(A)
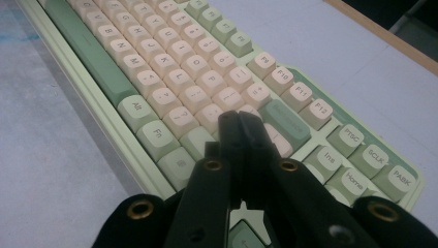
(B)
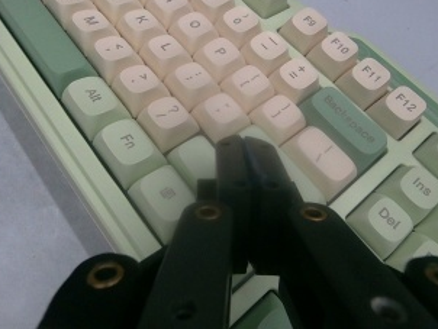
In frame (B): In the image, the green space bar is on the left.
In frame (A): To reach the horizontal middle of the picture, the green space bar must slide right.
